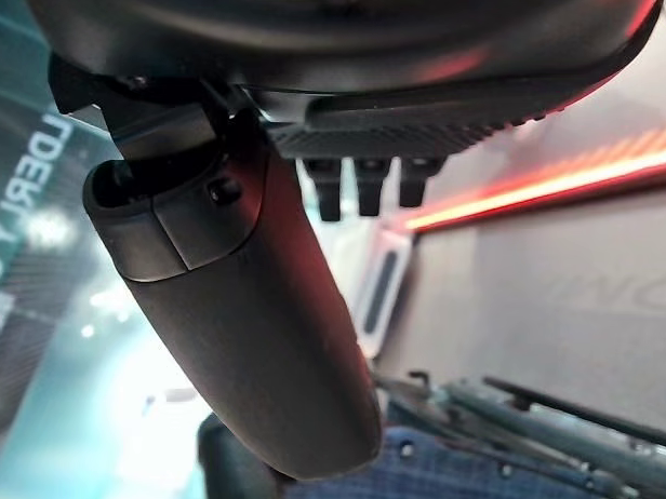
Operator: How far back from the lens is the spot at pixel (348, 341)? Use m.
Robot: The camera is separated from the spot at pixel (348, 341) by 0.095 metres.
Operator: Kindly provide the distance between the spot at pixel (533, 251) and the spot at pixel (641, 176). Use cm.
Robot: Between the spot at pixel (533, 251) and the spot at pixel (641, 176), the distance is 28.2 centimetres.
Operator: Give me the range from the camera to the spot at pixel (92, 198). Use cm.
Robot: Looking through the camera, the spot at pixel (92, 198) is about 6.7 centimetres away.
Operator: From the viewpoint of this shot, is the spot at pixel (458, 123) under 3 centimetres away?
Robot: No.
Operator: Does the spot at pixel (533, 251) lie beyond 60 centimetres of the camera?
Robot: Yes.
